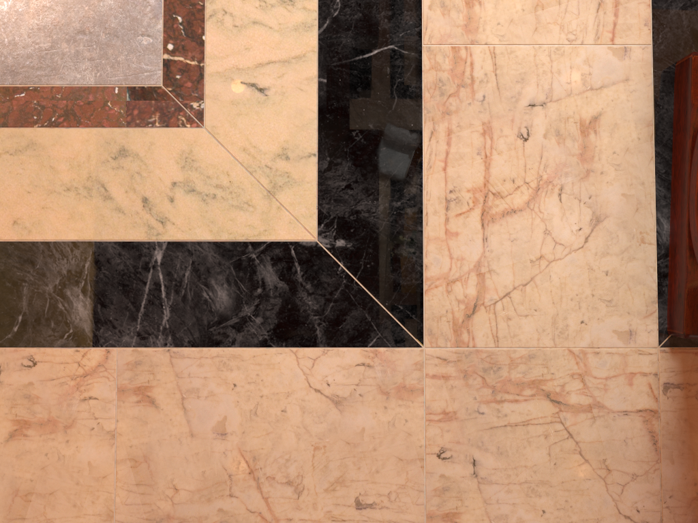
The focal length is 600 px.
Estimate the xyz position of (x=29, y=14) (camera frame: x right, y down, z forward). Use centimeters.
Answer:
(-70, -49, 132)

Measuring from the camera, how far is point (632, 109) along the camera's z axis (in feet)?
4.30

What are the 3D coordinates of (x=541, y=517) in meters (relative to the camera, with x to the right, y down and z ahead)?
(0.41, 0.59, 1.28)

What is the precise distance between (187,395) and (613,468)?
92cm

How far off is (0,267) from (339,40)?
88 cm

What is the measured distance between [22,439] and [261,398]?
514 millimetres

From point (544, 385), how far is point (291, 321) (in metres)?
0.56

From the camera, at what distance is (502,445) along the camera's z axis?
128cm

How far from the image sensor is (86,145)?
51.5 inches

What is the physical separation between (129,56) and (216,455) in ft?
2.89

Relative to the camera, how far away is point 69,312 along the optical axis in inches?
50.9

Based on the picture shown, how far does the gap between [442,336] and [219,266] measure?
50 centimetres

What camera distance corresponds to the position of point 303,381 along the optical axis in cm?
129

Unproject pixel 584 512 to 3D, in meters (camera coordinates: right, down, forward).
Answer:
(0.50, 0.58, 1.28)

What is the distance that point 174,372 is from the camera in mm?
1289

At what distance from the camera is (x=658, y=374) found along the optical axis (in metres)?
1.29

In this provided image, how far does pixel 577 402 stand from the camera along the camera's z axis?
1.29m

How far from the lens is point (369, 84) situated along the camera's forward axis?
1.31 metres
